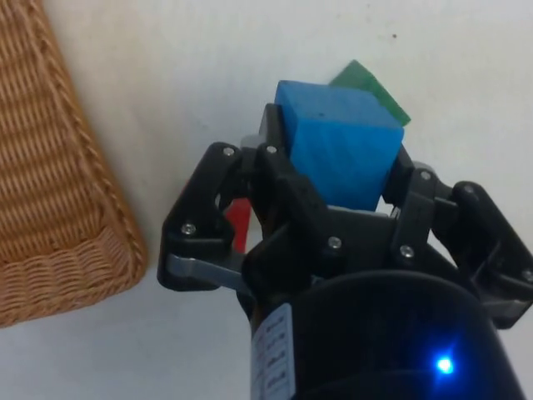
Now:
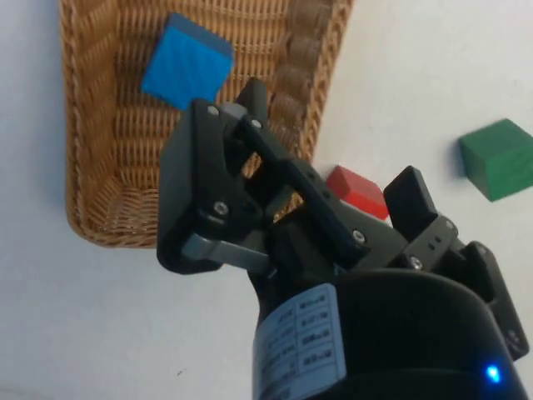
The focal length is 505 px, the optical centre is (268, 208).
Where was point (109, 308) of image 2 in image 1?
[49, 388]
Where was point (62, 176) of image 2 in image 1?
out of view
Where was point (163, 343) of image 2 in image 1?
out of view
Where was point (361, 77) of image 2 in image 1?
[162, 80]
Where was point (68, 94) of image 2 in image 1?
out of view
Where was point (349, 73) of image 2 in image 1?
[146, 80]
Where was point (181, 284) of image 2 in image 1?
[104, 347]
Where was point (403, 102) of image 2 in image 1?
[223, 88]
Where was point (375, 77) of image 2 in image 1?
[175, 74]
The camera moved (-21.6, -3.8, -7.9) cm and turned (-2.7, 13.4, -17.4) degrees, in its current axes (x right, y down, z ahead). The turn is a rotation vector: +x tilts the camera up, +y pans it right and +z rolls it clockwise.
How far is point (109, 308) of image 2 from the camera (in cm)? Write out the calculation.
Match in image 1: (49, 388)
Lens distortion: small
With the camera's turn undone = (49, 388) rotated by (2.7, -13.4, 17.4) degrees = (-154, 285)
Parallax in x = -154 − 109 = -263 px
Pixels from centre = -154 − 268 = -422 px
Depth = (focal length × move right − pixels from centre × move ahead) ÷ parallax = (505 × (-21.6) − (-422) × (-7.9)) ÷ (-263) = (-10908 − 3333.8) ÷ (-263) = -14241.8 ÷ (-263) = 54.2 cm
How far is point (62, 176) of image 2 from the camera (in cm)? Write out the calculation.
Match in image 1: out of view, so can't triangulate
Depth ≈ 45.7 cm
